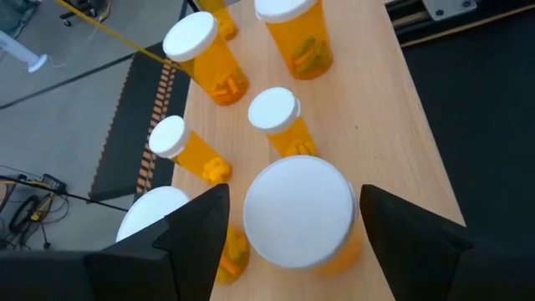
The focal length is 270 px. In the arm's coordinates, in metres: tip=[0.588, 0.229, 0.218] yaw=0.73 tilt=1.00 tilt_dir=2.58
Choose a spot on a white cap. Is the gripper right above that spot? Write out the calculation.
White cap: pixel (299, 206)
Going straight down, the gripper lands at: (294, 200)
Offset right in the image ≈ 0.003 m
Offset up in the image ≈ -0.004 m
Image right, in the arm's axes = (cos(yaw), sin(yaw)) = (cos(0.73), sin(0.73)) = (0.745, 0.667)
Image up, in the arm's axes = (-sin(yaw), cos(yaw)) = (-0.667, 0.745)
Move = offset right × image right + offset up × image up = 0.003 × (0.745, 0.667) + (-0.004) × (-0.667, 0.745) = (0.005, -0.001) m
Goal = tip + move = (0.588, 0.229) + (0.005, -0.001) = (0.593, 0.228) m
Distance to move = √(0.005² + (-0.001)²) = 0.005 m
Lined up (within 0.02 m)? 0.005 < 0.02, so yes
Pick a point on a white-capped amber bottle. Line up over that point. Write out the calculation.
White-capped amber bottle: pixel (276, 117)
Going straight down, the gripper lands at: (294, 200)
Offset right in the image ≈ -0.007 m
Offset up in the image ≈ 0.046 m
Image right, in the arm's axes = (cos(yaw), sin(yaw)) = (cos(0.73), sin(0.73)) = (0.745, 0.667)
Image up, in the arm's axes = (-sin(yaw), cos(yaw)) = (-0.667, 0.745)
Move = offset right × image right + offset up × image up = -0.007 × (0.745, 0.667) + 0.046 × (-0.667, 0.745) = (-0.036, 0.030) m
Goal = tip + move = (0.588, 0.229) + (-0.036, 0.030) = (0.552, 0.259) m
Distance to move = √((-0.036)² + 0.030²) = 0.047 m
Lined up to begin with (within 0.02 m)? 0.047 ≥ 0.02, so no
